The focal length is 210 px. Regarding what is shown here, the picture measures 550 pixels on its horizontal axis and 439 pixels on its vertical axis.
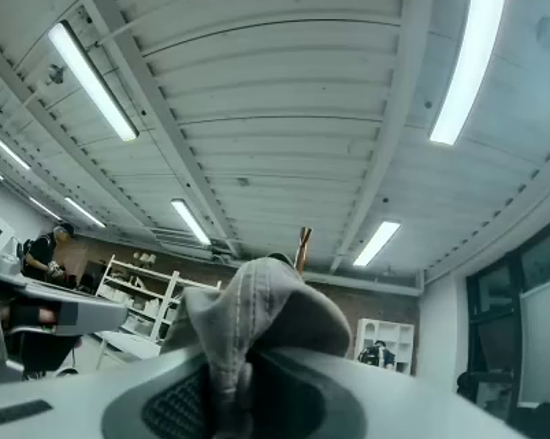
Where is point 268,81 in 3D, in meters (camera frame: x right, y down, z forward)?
(-0.018, -0.950, 1.303)

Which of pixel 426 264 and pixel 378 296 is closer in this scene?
pixel 426 264

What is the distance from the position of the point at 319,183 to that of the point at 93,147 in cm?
286.2

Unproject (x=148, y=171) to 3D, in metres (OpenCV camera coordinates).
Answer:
(-1.548, -0.633, 2.255)

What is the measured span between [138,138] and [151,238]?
2.46m

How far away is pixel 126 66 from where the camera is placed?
1.11 metres

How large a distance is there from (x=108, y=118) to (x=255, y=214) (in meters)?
1.83

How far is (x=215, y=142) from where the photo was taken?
1.80 m

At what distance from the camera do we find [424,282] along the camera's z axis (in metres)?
2.75

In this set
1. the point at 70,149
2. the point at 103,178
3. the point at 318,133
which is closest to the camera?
the point at 318,133

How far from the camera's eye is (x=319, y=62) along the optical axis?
1.15 metres

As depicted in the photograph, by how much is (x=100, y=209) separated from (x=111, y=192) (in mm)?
1178

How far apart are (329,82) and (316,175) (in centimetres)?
79.7

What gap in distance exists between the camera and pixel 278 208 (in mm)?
2337

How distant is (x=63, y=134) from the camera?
1.83m

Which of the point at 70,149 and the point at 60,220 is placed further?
the point at 60,220

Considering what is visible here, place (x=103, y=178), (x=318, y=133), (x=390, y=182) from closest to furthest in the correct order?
(x=318, y=133) → (x=390, y=182) → (x=103, y=178)

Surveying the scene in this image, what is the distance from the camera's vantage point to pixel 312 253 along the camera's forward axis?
9.556ft

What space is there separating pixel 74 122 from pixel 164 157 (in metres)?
1.47

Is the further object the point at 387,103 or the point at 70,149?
the point at 70,149

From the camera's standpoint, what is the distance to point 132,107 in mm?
1502

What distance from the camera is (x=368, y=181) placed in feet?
5.70

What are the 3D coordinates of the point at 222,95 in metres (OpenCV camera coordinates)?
(-0.373, -0.960, 1.434)
